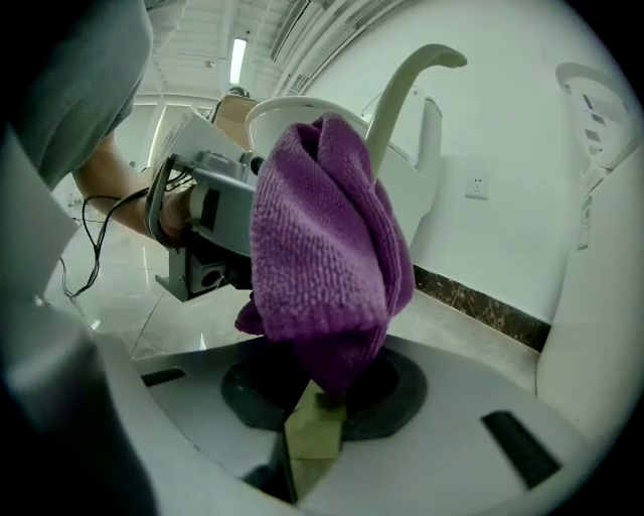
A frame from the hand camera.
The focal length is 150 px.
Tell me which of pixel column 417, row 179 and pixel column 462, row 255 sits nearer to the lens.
pixel column 417, row 179
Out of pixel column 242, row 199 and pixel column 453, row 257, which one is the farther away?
pixel column 453, row 257
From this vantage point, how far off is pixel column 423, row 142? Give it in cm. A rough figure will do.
33 cm
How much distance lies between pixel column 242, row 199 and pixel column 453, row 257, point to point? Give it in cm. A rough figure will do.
64 cm
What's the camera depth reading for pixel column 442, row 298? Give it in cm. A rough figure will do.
48 cm
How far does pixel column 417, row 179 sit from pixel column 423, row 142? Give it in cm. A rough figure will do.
12 cm
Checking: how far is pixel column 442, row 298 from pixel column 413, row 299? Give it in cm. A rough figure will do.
14 cm
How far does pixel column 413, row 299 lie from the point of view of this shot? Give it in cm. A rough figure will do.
48 cm
